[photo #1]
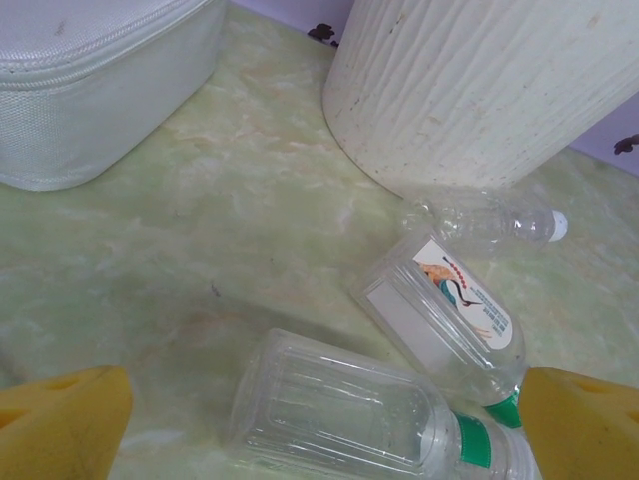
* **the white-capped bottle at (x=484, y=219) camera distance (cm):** 29.5
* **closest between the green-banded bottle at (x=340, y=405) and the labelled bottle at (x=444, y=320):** green-banded bottle
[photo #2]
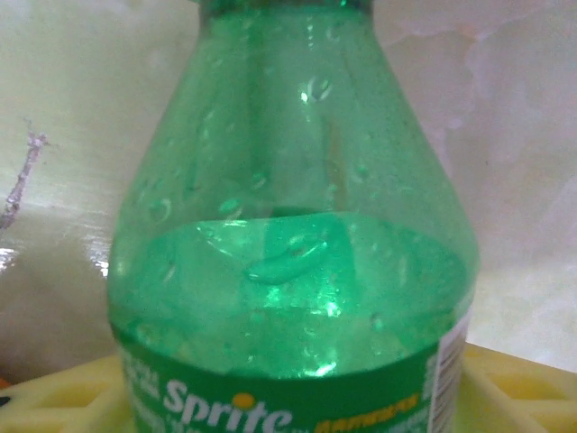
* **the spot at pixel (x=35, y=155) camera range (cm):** 7.8
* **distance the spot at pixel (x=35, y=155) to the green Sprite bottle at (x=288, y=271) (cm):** 6.4
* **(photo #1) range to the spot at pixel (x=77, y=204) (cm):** 24.5
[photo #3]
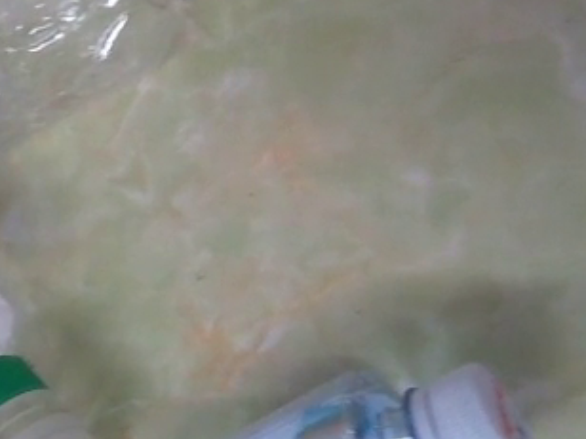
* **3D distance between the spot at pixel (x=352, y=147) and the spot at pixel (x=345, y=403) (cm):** 9.2
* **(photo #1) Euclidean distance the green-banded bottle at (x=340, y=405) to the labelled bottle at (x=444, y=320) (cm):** 8.2
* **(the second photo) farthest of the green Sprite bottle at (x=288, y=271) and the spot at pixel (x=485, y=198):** spot at pixel (x=485, y=198)
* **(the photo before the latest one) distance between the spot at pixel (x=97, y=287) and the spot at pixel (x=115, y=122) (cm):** 4.5
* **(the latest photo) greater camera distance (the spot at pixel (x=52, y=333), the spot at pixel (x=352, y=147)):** spot at pixel (x=52, y=333)
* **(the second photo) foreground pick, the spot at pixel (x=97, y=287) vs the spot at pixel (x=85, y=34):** spot at pixel (x=85, y=34)
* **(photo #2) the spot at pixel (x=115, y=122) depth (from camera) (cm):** 7.7
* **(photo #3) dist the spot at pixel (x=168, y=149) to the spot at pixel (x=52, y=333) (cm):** 8.7
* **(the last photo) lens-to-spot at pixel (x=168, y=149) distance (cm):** 28.2
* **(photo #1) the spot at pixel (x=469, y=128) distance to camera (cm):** 28.5
